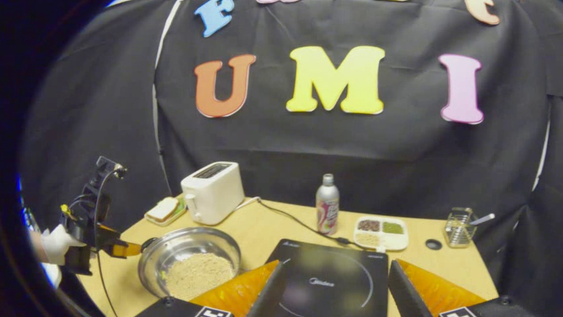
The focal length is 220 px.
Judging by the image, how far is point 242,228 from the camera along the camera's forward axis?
65.5 centimetres

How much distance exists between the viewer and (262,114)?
2.820 ft

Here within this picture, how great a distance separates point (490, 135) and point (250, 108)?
0.95m

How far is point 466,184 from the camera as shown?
1.872 ft

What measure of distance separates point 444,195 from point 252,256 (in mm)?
714

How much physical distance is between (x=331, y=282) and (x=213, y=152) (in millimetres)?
825

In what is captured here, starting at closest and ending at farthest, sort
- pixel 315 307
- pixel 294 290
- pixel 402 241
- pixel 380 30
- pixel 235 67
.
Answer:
pixel 315 307
pixel 294 290
pixel 402 241
pixel 380 30
pixel 235 67

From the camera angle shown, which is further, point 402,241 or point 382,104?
point 382,104

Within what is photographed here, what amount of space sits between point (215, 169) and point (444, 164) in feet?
2.73

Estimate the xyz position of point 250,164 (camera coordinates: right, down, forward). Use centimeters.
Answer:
(-13.8, 2.9, 94.0)

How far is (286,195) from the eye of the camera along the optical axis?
0.92 metres

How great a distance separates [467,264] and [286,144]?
77.4 cm

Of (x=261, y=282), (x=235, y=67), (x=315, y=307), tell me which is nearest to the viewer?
(x=261, y=282)

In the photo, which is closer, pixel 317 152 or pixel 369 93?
pixel 369 93

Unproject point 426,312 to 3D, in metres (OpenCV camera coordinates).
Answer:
(0.057, 0.074, 0.052)

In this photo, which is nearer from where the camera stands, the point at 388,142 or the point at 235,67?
the point at 388,142

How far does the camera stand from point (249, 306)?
0.08m

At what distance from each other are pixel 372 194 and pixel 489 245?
65.6cm

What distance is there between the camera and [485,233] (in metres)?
0.54

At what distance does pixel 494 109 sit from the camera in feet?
1.52

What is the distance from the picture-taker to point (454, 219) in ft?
1.37

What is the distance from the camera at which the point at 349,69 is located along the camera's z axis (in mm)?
709

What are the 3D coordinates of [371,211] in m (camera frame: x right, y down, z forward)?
(0.350, 0.239, 0.775)
